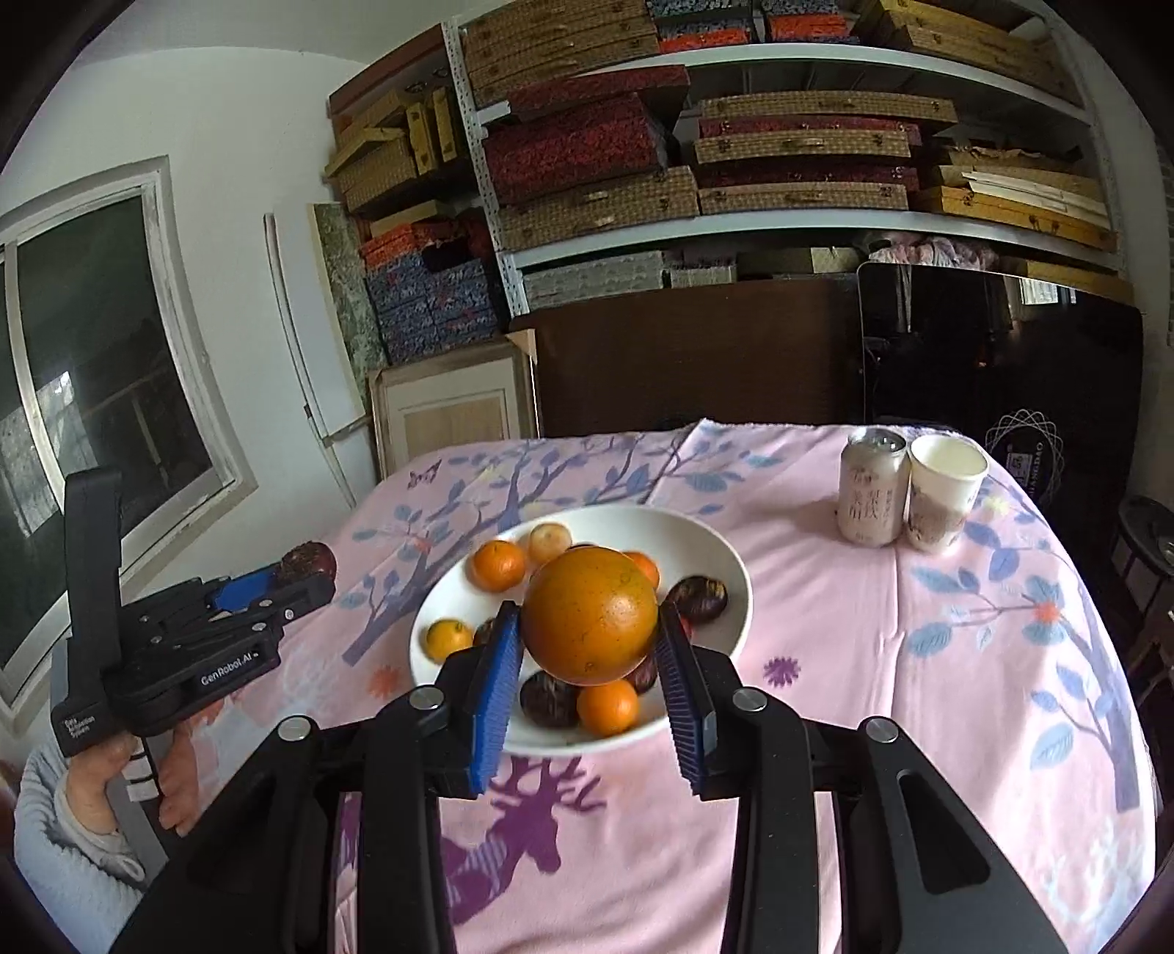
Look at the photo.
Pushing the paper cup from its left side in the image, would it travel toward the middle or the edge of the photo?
the edge
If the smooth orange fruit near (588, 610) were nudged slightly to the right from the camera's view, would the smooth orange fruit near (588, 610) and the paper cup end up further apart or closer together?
closer together
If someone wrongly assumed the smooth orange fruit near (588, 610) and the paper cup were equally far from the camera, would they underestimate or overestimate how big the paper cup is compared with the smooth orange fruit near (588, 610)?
underestimate
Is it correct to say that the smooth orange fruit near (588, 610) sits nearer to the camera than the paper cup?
yes
